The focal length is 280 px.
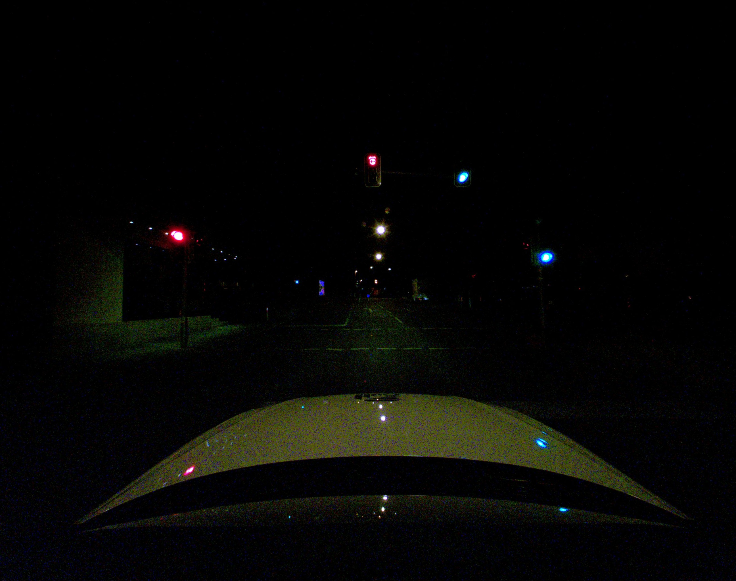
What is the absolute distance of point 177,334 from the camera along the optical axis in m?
9.26

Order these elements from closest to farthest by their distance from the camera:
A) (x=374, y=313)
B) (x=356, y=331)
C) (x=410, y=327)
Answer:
(x=356, y=331) < (x=410, y=327) < (x=374, y=313)

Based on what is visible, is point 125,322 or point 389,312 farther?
point 389,312

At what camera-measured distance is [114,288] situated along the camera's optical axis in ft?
23.4

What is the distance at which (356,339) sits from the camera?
8819mm

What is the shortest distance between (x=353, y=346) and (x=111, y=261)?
21.7 ft

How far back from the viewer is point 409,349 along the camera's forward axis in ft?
23.8

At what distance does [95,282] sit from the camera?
21.8 ft

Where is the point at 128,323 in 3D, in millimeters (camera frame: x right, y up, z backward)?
(-6662, -933, -7508)

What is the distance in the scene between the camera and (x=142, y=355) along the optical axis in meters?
6.48

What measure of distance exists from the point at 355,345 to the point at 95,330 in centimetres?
635

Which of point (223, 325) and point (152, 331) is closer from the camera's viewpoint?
point (152, 331)

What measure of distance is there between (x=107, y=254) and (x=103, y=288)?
0.87m

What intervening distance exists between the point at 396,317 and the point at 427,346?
8.73 metres

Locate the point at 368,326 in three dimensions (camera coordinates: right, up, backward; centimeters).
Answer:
(-22, -163, -1209)

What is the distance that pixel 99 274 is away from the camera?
674cm

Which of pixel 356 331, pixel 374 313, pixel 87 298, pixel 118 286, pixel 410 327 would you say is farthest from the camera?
pixel 374 313

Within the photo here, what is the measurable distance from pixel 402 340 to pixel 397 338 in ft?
0.78

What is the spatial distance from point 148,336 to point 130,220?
11.6 ft

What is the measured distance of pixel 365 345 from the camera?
7.75 metres

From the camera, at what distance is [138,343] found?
25.5 ft

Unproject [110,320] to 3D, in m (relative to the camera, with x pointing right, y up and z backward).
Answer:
(-6.66, -0.79, -6.99)

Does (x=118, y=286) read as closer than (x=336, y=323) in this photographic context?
Yes
